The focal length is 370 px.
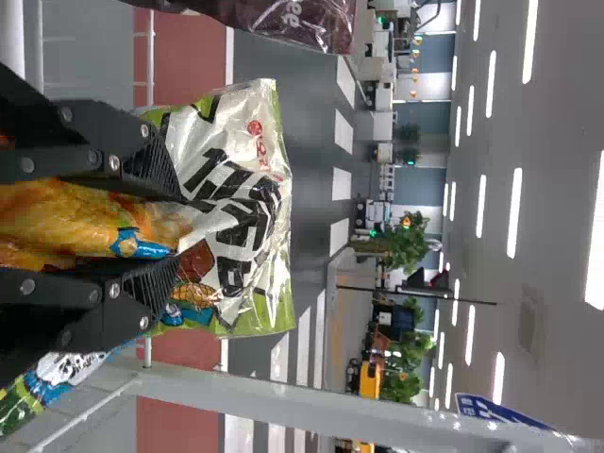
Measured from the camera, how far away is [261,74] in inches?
116.50

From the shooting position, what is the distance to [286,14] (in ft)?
0.557

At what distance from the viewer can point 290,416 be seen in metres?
0.199

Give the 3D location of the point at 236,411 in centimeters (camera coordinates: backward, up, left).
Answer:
(-20.7, -10.6, 3.9)

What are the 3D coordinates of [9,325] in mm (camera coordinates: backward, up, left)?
(-107, -29, 86)

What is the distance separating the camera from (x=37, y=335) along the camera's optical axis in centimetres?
10.9

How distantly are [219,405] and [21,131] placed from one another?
169 millimetres

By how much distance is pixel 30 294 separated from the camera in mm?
98

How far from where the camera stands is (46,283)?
0.332 feet

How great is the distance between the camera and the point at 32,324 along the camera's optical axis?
11.0 cm

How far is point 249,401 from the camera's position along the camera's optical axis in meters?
0.205

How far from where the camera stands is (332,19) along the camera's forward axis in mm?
173

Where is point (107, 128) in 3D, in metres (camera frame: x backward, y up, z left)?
(-0.120, 0.031, 0.065)

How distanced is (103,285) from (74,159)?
0.041 metres
